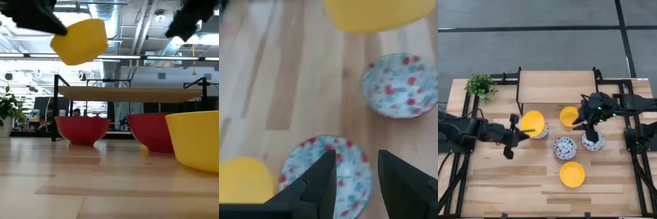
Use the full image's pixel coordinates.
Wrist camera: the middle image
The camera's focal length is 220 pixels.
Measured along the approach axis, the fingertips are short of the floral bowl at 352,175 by 17 cm.
